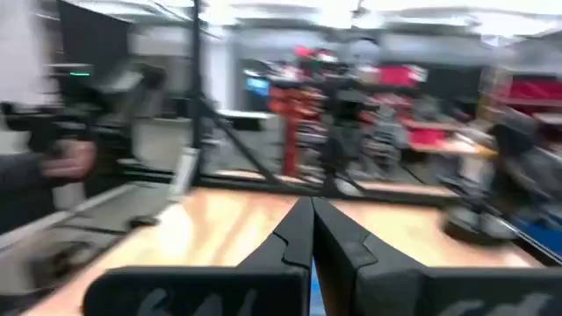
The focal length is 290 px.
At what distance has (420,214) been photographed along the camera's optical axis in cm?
65.7

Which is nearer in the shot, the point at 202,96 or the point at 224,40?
the point at 202,96

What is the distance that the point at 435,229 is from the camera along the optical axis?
1.926 ft

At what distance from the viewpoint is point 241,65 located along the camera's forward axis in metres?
4.207

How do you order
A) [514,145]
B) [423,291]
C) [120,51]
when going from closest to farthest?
[423,291], [514,145], [120,51]

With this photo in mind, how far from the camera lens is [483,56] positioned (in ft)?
12.066

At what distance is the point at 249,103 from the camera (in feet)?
14.151

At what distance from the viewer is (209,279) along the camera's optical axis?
0.112 ft

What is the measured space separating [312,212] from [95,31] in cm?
277.2

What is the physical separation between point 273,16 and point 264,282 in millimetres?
4475

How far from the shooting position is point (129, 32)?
8.415 feet

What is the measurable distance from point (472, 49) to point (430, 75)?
2.095 feet

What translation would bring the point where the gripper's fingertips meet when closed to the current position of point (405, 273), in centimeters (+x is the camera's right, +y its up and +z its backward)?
(0.6, 0.3, 7.1)

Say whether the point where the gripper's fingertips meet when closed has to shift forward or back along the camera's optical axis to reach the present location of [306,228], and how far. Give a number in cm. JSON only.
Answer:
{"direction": "back", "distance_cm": 3.2}

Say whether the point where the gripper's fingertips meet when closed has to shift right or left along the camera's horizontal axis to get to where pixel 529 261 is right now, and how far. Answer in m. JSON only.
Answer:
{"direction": "right", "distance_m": 0.419}

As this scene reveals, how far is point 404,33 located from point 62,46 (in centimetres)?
380.0

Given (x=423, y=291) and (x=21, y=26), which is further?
(x=21, y=26)

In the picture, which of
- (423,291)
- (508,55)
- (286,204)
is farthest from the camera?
(508,55)

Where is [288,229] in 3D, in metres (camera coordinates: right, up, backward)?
(0.002, -0.019, -0.076)

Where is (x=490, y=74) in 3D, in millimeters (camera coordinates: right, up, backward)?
(2682, 1094, -3626)

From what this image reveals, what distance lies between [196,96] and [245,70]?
3.688 meters

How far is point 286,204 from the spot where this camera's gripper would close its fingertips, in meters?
0.571

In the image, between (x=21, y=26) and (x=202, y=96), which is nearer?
(x=202, y=96)

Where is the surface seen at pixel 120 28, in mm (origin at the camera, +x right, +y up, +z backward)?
(-1411, 1140, -2458)

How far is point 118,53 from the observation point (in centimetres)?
245.0

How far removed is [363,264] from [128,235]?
0.533 metres

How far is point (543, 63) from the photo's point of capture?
3.548m
